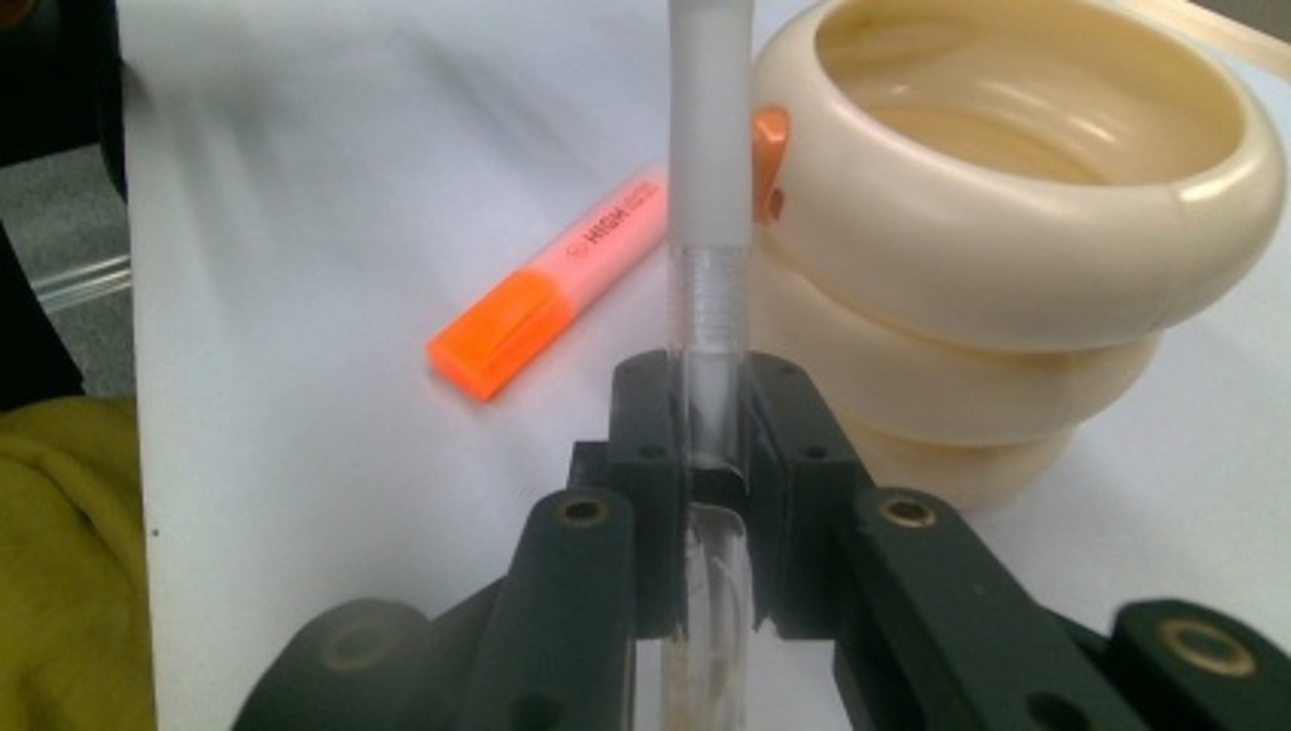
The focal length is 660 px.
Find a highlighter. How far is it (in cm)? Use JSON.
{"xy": [482, 348], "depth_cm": 18.8}
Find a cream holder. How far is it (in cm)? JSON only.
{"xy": [939, 184], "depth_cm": 10.5}
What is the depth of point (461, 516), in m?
0.170
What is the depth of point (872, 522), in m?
0.063
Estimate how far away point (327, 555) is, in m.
0.162
